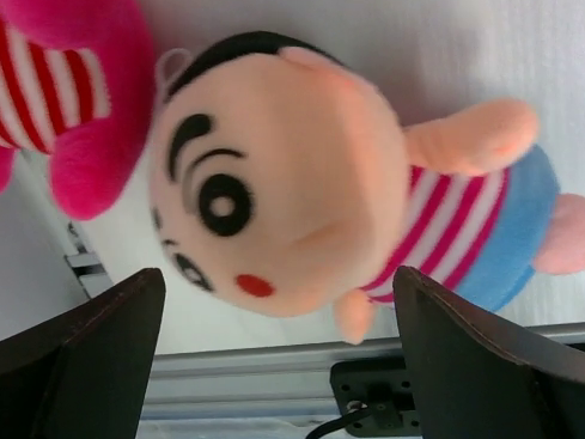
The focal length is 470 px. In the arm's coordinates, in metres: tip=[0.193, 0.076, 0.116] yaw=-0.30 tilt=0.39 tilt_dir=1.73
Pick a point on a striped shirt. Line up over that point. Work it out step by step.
Striped shirt: pixel (2, 90)
Spot straight below the gripper: (282, 264)
Offset right in the image ≈ -0.117 m
Offset up in the image ≈ 0.046 m
Image right, in the arm's axes = (cos(yaw), sin(yaw)) = (cos(-0.30), sin(-0.30)) = (0.955, -0.296)
Image up, in the arm's axes = (-sin(yaw), cos(yaw)) = (0.296, 0.955)
Move = offset right × image right + offset up × image up = -0.117 × (0.955, -0.296) + 0.046 × (0.296, 0.955) = (-0.098, 0.079) m
Goal = tip + move = (0.193, 0.076) + (-0.098, 0.079) = (0.095, 0.155) m
Distance to move = √((-0.098)² + 0.079²) = 0.126 m
Already lined up (within 0.02 m)? 0.126 ≥ 0.02, so no
